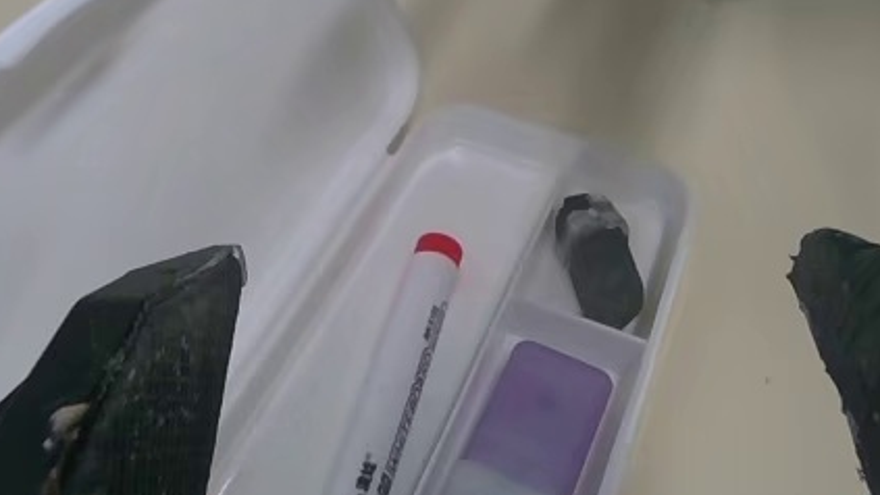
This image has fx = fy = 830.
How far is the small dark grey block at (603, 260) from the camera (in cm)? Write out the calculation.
Physical span ~ 1.8 cm
Edge pixels: (566, 270), (630, 253)
Span in the image = sqrt((630 - 566)**2 + (270 - 253)**2) = 66 px
Distance = focal length * physical span / span in the image = 830 * 1.8 / 66 = 22.6 cm
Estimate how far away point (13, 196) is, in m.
0.146
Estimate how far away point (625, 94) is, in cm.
29.3
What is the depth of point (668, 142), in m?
0.278
